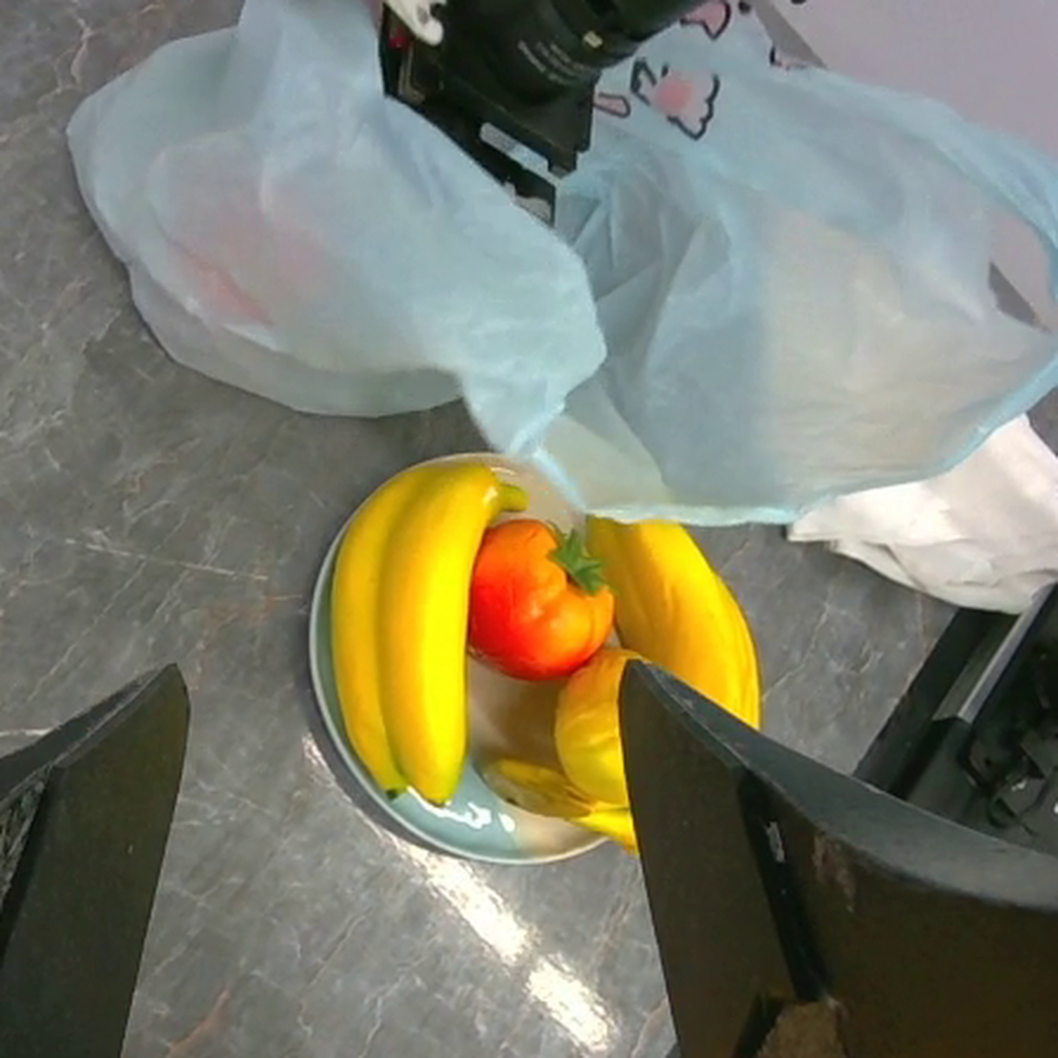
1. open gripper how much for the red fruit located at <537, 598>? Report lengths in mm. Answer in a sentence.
That'd be about 66 mm.
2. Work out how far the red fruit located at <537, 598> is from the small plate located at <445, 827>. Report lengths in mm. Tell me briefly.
Roughly 119 mm in a straight line.
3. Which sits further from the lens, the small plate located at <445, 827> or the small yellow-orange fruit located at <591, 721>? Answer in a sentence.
That's the small plate.
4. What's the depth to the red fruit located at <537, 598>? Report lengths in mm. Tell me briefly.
Looks like 400 mm.
